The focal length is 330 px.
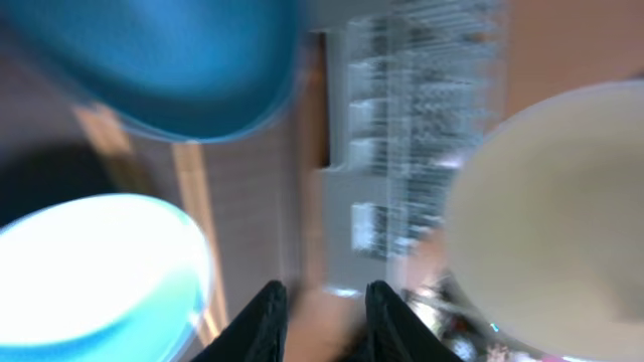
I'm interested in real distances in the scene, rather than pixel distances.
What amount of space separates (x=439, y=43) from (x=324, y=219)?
1.363 ft

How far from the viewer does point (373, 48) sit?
32.2 centimetres

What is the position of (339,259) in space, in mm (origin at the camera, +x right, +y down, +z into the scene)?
(18, 94, 394)

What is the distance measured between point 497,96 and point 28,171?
0.88 meters

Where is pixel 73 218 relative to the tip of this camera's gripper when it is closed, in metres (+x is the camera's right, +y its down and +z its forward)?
(-0.150, -0.011, 0.099)

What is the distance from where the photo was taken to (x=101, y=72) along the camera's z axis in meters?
0.20

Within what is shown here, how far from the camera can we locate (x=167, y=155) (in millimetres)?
239

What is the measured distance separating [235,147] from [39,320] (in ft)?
0.57

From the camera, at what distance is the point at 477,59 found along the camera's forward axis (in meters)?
0.69

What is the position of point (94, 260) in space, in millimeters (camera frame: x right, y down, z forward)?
(-147, 51, 207)

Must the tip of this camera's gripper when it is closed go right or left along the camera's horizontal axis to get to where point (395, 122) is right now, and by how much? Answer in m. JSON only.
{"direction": "right", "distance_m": 0.071}

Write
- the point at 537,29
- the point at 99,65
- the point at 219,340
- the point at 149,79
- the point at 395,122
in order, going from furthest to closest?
the point at 537,29
the point at 395,122
the point at 149,79
the point at 99,65
the point at 219,340

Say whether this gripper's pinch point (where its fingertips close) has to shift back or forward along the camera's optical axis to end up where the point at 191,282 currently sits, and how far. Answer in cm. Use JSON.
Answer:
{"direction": "forward", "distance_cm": 12.5}

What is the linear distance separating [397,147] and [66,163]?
0.26 m

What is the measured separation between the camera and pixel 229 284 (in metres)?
0.30

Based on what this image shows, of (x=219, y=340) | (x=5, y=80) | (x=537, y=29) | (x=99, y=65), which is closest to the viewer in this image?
(x=219, y=340)

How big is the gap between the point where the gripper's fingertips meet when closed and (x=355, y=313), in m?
0.44

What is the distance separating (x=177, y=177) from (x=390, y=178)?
0.20 meters

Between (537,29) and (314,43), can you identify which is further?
(537,29)

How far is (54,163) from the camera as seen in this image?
0.611ft

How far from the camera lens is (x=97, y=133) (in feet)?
0.66

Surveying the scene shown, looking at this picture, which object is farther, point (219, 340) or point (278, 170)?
point (278, 170)

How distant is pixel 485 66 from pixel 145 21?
686 millimetres

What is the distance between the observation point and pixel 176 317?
8.57 inches

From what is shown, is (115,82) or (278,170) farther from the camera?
(278,170)

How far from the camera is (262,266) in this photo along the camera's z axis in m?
0.33

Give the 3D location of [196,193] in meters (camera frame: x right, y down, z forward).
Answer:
(-0.102, 0.010, 0.262)
